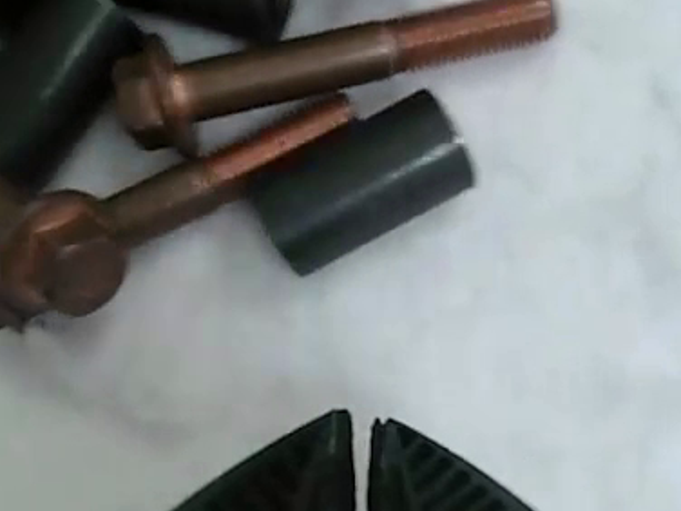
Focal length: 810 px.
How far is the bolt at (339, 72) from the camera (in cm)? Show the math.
True size ≈ 6.0 cm
Endpoints: (118, 101), (490, 53)
Size in the image = √((490 - 118)² + (101 - 53)²) = 375 px
Depth = focal length · true size / size in the image = 810 · 6.0 / 375 = 13.0 cm
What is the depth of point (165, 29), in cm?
14.3
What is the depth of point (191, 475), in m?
0.13
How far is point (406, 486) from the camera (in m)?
0.11
